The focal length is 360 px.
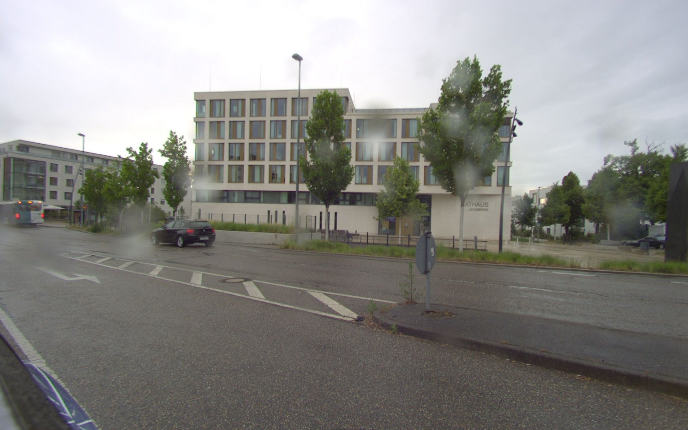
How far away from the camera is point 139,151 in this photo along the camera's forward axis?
2954 centimetres

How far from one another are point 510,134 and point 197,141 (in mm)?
47027

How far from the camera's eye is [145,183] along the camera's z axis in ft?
96.9

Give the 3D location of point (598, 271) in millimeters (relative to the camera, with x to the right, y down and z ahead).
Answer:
(7689, 1653, 10580)

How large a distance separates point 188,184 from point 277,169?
27537 mm

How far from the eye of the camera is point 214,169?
5472 centimetres

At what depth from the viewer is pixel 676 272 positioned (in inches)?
406

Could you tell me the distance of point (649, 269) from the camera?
11.4 metres

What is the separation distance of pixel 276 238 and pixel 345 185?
4.74 meters

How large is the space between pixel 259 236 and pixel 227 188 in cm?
3685

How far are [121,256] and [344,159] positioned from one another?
35.4 ft

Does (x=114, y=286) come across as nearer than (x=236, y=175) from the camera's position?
Yes

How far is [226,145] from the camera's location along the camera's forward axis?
54564mm

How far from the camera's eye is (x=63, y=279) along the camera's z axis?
9085 millimetres

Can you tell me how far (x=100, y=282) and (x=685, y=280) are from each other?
14.7 m

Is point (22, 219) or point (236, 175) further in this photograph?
point (236, 175)

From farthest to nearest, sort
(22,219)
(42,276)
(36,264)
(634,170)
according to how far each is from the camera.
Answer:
(634,170), (22,219), (36,264), (42,276)

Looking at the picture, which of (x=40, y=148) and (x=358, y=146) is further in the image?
(x=40, y=148)

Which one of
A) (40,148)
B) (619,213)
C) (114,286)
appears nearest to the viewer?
(114,286)

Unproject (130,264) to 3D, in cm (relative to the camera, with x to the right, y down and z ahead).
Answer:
(-702, 167, 1209)

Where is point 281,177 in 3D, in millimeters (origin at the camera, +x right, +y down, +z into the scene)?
(-8526, -5217, 53423)

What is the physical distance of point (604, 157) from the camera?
54.3 metres

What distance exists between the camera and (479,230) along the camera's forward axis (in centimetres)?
4977
